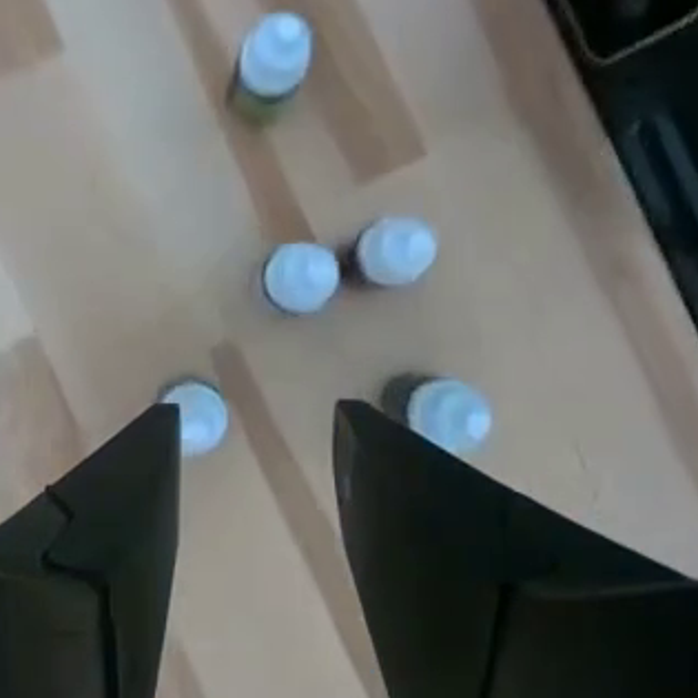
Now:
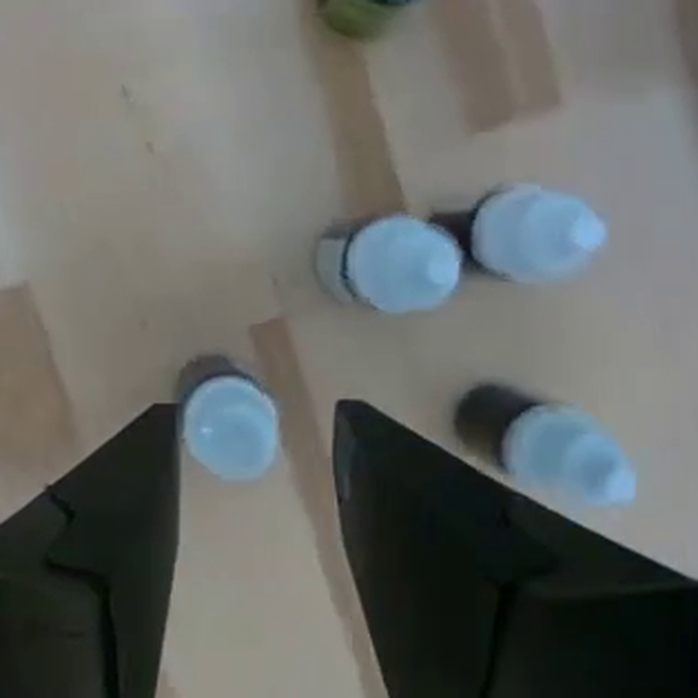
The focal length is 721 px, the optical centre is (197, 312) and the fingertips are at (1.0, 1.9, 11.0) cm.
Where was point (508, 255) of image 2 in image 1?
[380, 269]
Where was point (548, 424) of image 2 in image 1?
[430, 387]
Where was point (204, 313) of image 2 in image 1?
[171, 340]
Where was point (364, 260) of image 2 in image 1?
[274, 282]
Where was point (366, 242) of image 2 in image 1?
[274, 270]
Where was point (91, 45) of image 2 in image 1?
[66, 154]
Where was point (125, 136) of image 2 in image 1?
[96, 215]
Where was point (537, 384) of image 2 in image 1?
[437, 364]
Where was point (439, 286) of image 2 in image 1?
[322, 293]
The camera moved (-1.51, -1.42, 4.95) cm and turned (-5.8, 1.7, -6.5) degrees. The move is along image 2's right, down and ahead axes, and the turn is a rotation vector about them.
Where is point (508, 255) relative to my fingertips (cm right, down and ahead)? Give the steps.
In image 1: (380, 269)
Lens distortion: small
Without the rotation = (380, 269) rotated by (5.8, -1.7, 6.5) degrees = (367, 216)
Disparity in x = 367 - 508 = -141 px
Pixels from centre = 367 - 197 = 170 px
Depth = (focal length * move right - pixels from centre * move ahead) / disparity = (721 * (-1.51) - 170 * 4.95) / (-141) = (-1088.71 - 841.5) / (-141) = -1930.21 / (-141) = 13.7 cm
Right of the camera = (x - centre x) * depth / focal length = (508 - 197) * 13.7 / 721 = 5.9 cm
Down from the camera = (y - centre y) * depth / focal length = (255 - 312) * 13.7 / 721 = -1.1 cm
Offset = (right, down, depth) - fingertips = (5.9, -1.1, 13.7) - (1.0, 1.9, 11.0) = (4.9, -3.0, 2.7) cm
Between the fingers? no
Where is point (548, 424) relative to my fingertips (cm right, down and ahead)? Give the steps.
In image 1: (430, 387)
Lens distortion: small
Without the rotation = (430, 387) rotated by (5.8, -1.7, 6.5) degrees = (399, 338)
Disparity in x = 399 - 548 = -149 px
Pixels from centre = 399 - 197 = 202 px
Depth = (focal length * move right - pixels from centre * move ahead) / disparity = (721 * (-1.51) - 202 * 4.95) / (-149) = (-1088.71 - 999.9) / (-149) = -2088.61 / (-149) = 14.0 cm
Right of the camera = (x - centre x) * depth / focal length = (548 - 197) * 14.0 / 721 = 6.8 cm
Down from the camera = (y - centre y) * depth / focal length = (424 - 312) * 14.0 / 721 = 2.2 cm
Offset = (right, down, depth) - fingertips = (6.8, 2.2, 14.0) - (1.0, 1.9, 11.0) = (5.8, 0.3, 3.0) cm
Between the fingers? no
